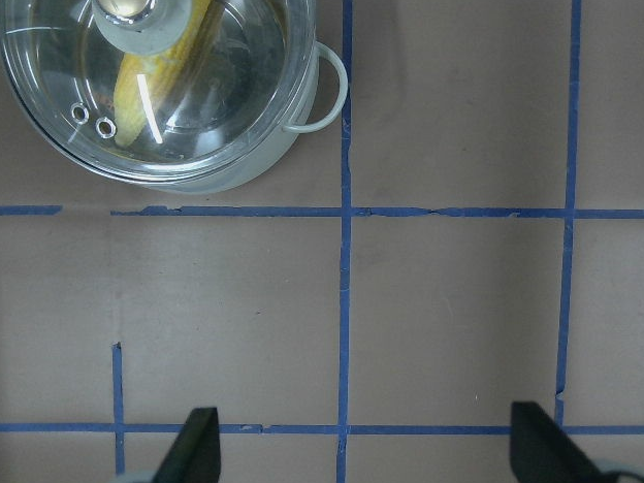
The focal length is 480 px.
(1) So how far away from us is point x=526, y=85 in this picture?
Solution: Looks like 49.8 centimetres.
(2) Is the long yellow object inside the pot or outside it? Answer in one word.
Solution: Inside
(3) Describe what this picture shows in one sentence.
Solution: A pot with a clear lid and a long yellow item inside sits on a greyish-brown surface marked with a grid of blue lines, with two dark gripper fingers at the bottom edge.
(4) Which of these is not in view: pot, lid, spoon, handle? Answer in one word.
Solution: Spoon
